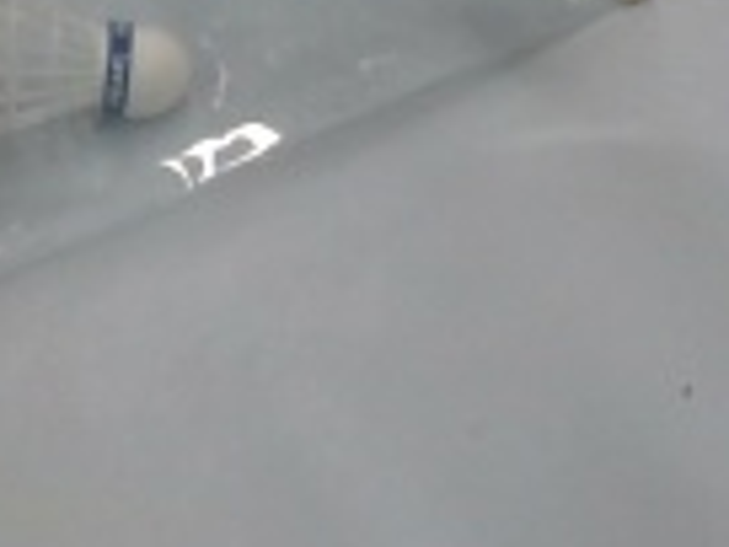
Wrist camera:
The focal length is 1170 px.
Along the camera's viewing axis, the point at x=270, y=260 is 0.29m out.
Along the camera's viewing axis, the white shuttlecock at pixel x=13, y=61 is 0.30m out.
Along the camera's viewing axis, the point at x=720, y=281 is 0.28m out.
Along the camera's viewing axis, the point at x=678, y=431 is 0.26m out.
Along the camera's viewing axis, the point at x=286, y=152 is 0.31m out.
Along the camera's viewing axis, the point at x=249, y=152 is 0.32m out.
